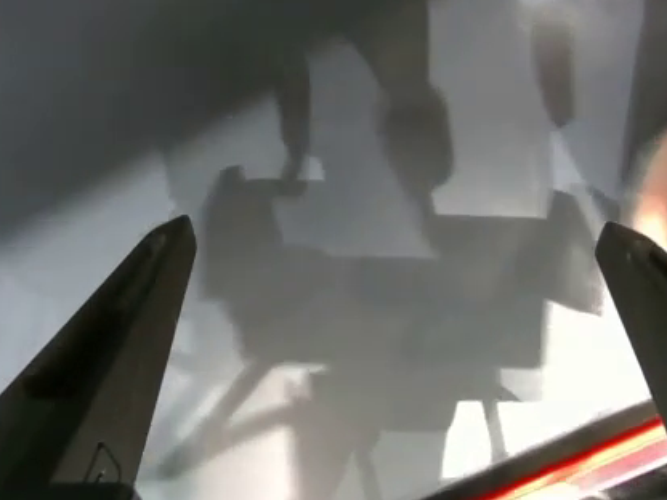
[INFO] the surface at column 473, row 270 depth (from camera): 15.9 centimetres
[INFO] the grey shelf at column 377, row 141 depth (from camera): 16.3 centimetres
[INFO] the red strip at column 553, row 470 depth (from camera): 15.6 centimetres
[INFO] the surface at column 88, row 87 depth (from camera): 17.7 centimetres
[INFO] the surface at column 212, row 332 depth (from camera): 17.2 centimetres
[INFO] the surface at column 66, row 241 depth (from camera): 18.0 centimetres
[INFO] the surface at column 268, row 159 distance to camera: 16.9 centimetres
